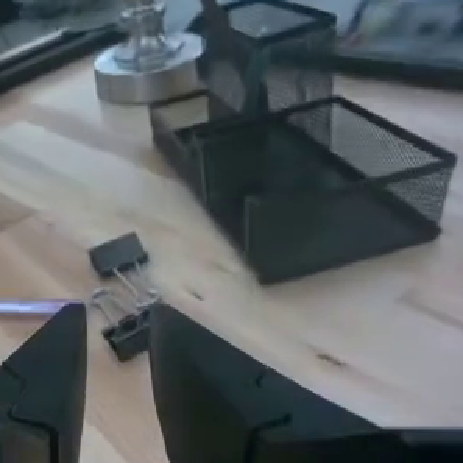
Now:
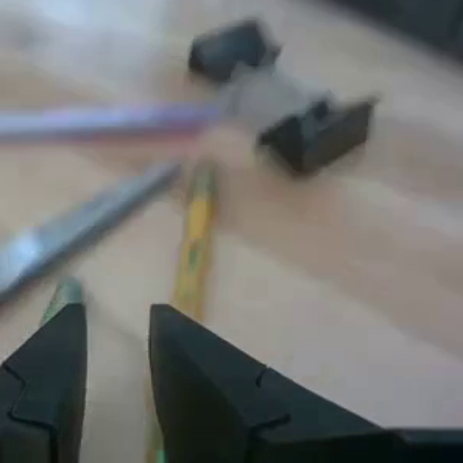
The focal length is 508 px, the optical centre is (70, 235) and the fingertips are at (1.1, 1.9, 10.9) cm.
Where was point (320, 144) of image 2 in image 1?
[125, 346]
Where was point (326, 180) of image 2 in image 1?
[137, 362]
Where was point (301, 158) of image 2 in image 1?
[118, 351]
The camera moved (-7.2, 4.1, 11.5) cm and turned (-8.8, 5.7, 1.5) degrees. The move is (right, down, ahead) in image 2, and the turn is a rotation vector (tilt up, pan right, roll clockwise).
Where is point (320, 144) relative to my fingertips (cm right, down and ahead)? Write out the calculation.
Match in image 1: (125, 346)
Lens distortion: small
With the camera's turn undone = (125, 346) rotated by (8.8, -5.7, -1.5) degrees = (75, 265)
Shift in x = 75 - 320 = -245 px
Pixels from centre = 75 - 70 = 5 px
Depth = (focal length * move right - pixels from centre * move ahead) / shift = (508 * (-7.2) - 5 * 11.5) / (-245) = (-3657.6 - 57.5) / (-245) = -3715.1 / (-245) = 15.2 cm
Right of the camera = (x - centre x) * depth / focal length = (320 - 70) * 15.2 / 508 = 7.5 cm
Down from the camera = (y - centre y) * depth / focal length = (144 - 235) * 15.2 / 508 = -2.7 cm
Offset = (right, down, depth) - fingertips = (7.5, -2.7, 15.2) - (1.1, 1.9, 10.9) = (6.4, -4.6, 4.3) cm
If I closed now, would that point be between the fingertips? no
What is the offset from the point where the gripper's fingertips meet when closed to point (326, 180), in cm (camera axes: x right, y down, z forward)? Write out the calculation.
Match in image 1: (137, 362)
Lens distortion: small
With the camera's turn undone = (137, 362) rotated by (8.8, -5.7, -1.5) degrees = (87, 280)
Shift in x = 87 - 326 = -239 px
Pixels from centre = 87 - 70 = 17 px
Depth = (focal length * move right - pixels from centre * move ahead) / shift = (508 * (-7.2) - 17 * 11.5) / (-239) = (-3657.6 - 195.5) / (-239) = -3853.1 / (-239) = 16.1 cm
Right of the camera = (x - centre x) * depth / focal length = (326 - 70) * 16.1 / 508 = 8.1 cm
Down from the camera = (y - centre y) * depth / focal length = (180 - 235) * 16.1 / 508 = -1.7 cm
Offset = (right, down, depth) - fingertips = (8.1, -1.7, 16.1) - (1.1, 1.9, 10.9) = (7.0, -3.6, 5.2) cm
If I closed now, would that point be between the fingertips? no
